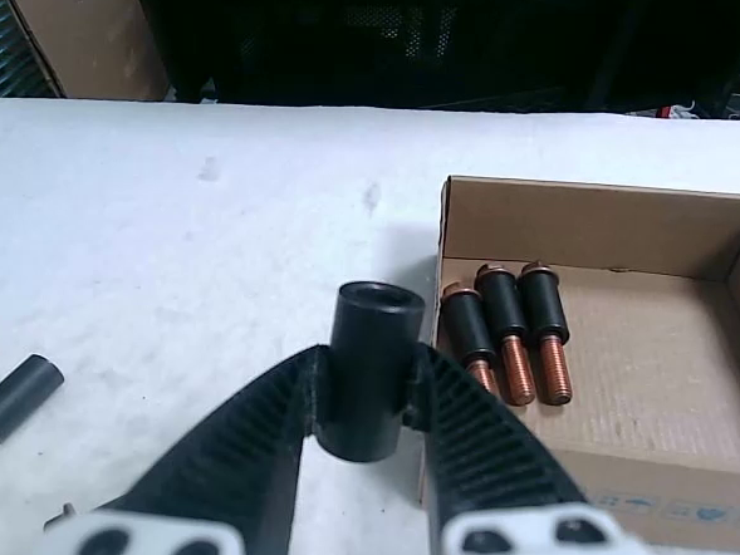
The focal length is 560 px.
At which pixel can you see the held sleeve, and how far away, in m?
(375, 315), 0.124 m

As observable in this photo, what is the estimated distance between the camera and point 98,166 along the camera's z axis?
380mm

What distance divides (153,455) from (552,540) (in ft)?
0.602

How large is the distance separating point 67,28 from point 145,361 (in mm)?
919

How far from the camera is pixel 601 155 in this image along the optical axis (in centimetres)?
37.9

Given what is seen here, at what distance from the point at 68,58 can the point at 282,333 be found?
91.6cm

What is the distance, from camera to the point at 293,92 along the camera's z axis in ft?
1.995

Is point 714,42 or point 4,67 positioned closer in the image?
point 714,42

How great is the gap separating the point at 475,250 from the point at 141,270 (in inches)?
6.90

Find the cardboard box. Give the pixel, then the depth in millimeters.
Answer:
[602, 225], 274 millimeters

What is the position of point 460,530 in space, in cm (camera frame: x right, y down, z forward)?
(1.2, 3.4, 7.7)

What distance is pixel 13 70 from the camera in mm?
852

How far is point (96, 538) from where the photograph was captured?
0.074 meters

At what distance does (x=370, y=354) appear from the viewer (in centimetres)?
12.7

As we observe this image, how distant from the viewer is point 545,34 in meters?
0.549

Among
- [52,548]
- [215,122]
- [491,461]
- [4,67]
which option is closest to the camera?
[52,548]

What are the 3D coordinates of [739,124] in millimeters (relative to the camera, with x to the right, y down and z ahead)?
(270, -112, 407)

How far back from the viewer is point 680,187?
34.9 cm

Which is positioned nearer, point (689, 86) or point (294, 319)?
point (294, 319)
